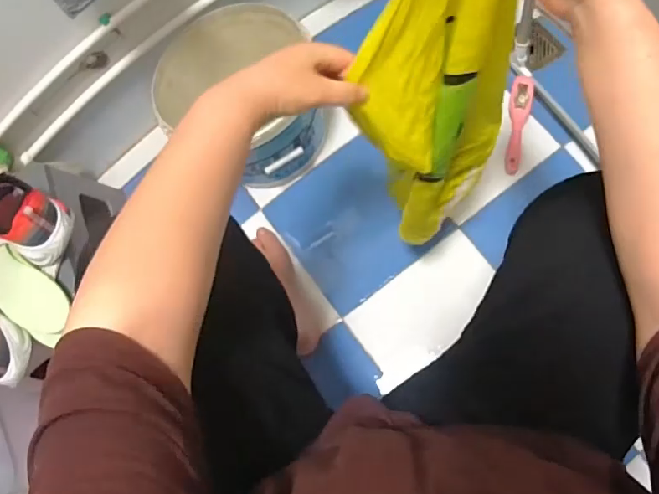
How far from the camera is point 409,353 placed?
824 mm

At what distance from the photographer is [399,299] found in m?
0.833

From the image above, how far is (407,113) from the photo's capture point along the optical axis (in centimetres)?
45.2

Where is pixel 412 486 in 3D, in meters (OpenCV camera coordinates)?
(0.045, 0.137, 0.271)

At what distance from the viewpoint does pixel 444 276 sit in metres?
0.836

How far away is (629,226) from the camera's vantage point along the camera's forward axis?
0.998 feet

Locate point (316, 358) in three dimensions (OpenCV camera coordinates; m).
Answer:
(-0.024, 0.184, 0.842)

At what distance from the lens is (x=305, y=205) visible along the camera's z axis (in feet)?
3.161

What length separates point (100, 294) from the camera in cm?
29.9

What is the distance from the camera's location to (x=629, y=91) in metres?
0.274

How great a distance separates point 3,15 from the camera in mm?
698
